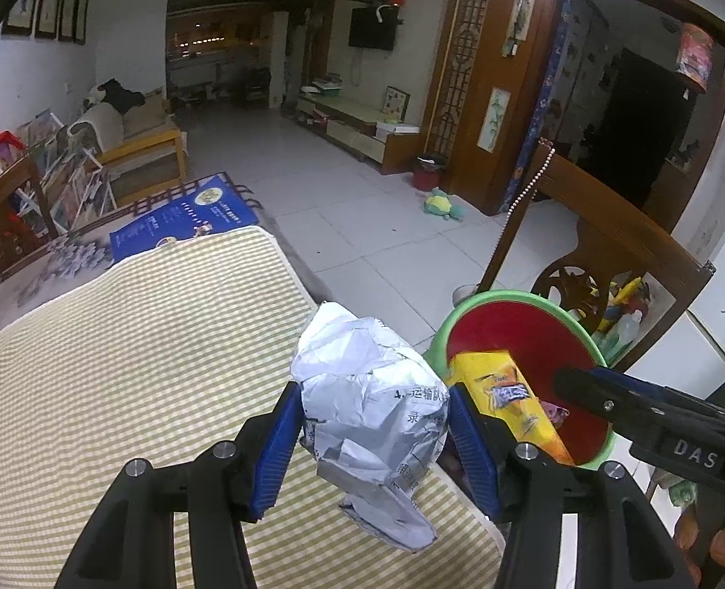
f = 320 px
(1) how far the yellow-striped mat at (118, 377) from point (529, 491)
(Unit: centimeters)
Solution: about 39 centimeters
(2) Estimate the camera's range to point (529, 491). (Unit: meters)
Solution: about 0.05 meters
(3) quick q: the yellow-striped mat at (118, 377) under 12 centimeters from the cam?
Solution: no
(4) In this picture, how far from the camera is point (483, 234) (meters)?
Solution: about 2.03 meters
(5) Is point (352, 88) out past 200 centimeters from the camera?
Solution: yes
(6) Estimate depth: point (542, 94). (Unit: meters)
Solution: about 1.59 meters
